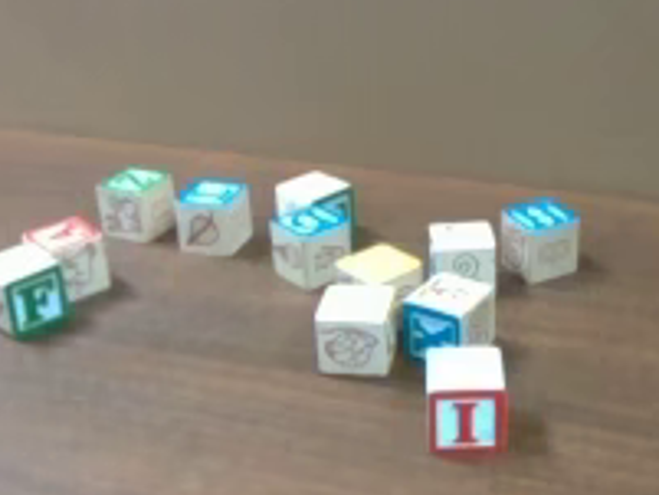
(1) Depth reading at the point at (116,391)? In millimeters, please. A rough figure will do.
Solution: It's about 470 mm away.
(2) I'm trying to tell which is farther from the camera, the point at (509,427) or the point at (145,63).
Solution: Probably the point at (145,63).
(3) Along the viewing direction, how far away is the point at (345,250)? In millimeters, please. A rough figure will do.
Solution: Roughly 542 mm.
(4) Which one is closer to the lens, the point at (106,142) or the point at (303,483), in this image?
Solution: Closer: the point at (303,483)
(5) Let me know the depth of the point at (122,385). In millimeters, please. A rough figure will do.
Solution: Depth: 473 mm.
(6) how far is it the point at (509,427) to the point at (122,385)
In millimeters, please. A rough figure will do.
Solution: About 168 mm apart.
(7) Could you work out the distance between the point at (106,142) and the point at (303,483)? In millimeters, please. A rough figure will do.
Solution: About 407 mm, straight-line.
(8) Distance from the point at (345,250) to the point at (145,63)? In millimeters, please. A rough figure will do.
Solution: Estimated: 255 mm.
